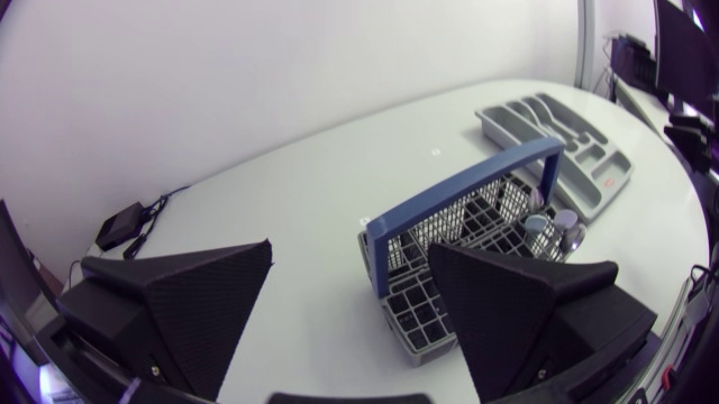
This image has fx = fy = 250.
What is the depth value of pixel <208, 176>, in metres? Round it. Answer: I'd estimate 0.72 m.
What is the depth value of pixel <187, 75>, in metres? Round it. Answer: I'd estimate 0.52 m.
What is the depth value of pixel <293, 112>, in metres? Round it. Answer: I'd estimate 0.68 m.
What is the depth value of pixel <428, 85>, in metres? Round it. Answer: I'd estimate 0.74 m.
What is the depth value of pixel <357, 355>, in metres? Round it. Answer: I'd estimate 0.28 m.
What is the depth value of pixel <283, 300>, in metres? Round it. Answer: I'd estimate 0.36 m.
